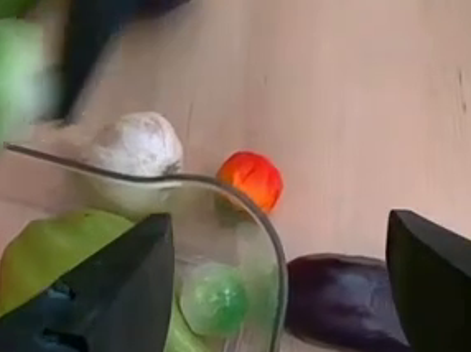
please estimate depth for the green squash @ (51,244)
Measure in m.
Approximately 0.202 m

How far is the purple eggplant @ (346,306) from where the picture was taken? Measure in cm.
Approximately 21.1 cm

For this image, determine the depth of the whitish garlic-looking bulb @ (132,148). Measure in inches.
Approximately 9.2 in

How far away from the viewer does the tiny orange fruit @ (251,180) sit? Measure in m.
Approximately 0.240 m

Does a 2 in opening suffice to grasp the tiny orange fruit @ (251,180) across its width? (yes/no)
Yes

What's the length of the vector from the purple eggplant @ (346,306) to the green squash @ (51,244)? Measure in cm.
Approximately 11.6 cm

